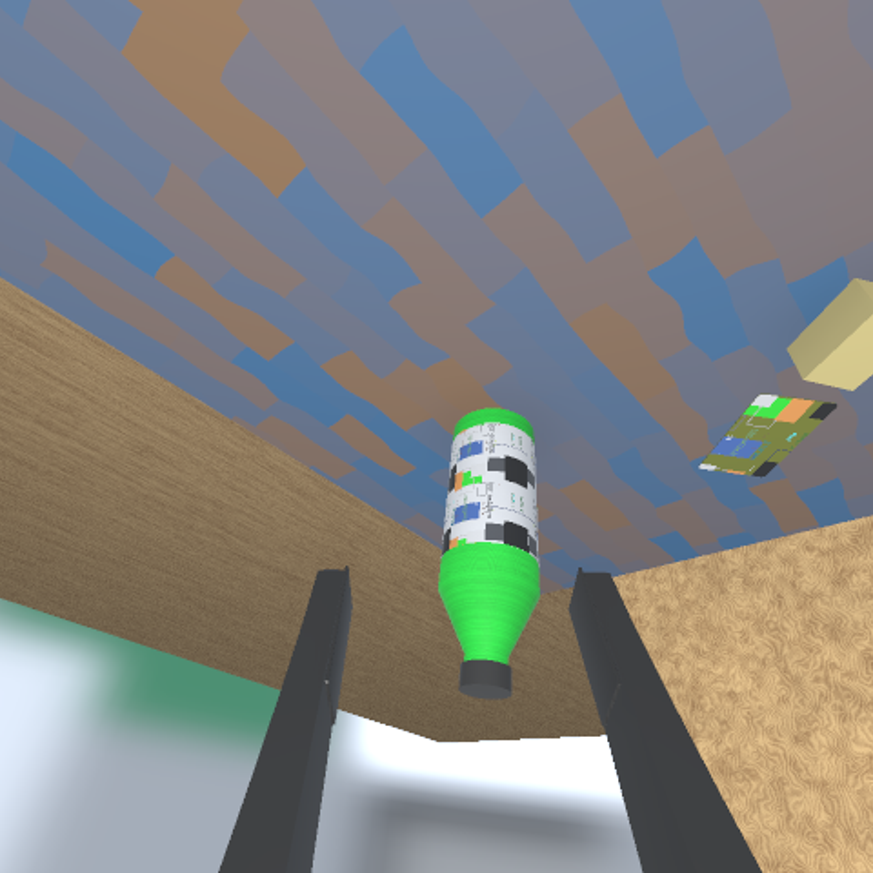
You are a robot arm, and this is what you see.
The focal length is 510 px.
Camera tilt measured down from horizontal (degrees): 40
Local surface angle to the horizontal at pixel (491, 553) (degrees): 90
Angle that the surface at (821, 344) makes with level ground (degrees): 90
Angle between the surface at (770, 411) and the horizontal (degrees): 0
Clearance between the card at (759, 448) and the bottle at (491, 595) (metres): 0.135
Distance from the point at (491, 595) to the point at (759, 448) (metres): 0.247
